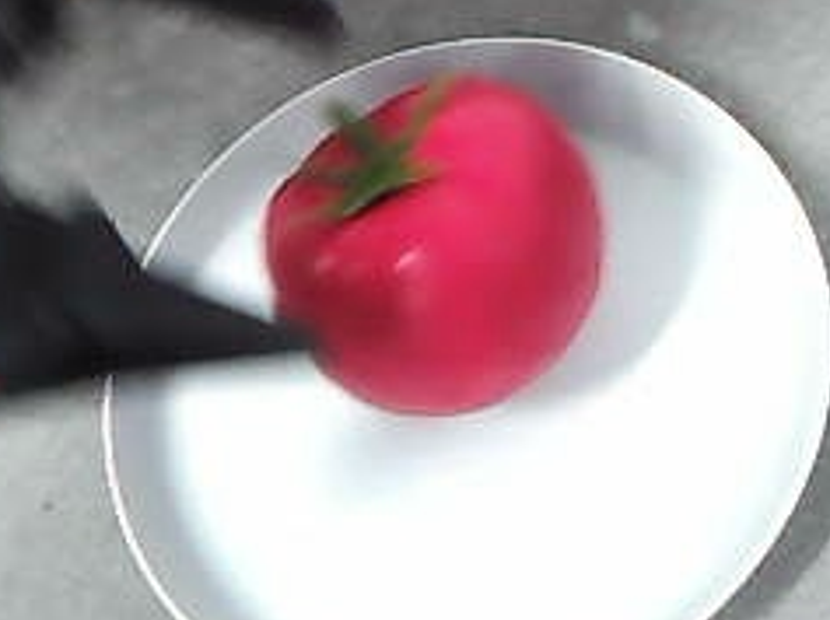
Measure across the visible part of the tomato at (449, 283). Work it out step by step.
Actual size ≈ 7.2 cm
Opposite edges: (384, 104), (493, 403)
Apparent size = √((493 - 384)² + (403 - 104)²) = 318 px
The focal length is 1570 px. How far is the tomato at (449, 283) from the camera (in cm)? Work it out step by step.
Distance from the camera = focal length · actual size / apparent size = 1570 · 7.2 / 318 = 35.5 cm
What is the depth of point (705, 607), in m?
0.347
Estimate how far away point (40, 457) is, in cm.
44.0
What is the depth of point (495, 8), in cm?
45.4
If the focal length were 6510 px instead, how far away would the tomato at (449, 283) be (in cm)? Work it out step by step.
Distance from the camera = focal length · actual size / apparent size = 6510 · 7.2 / 318 = 147.4 cm
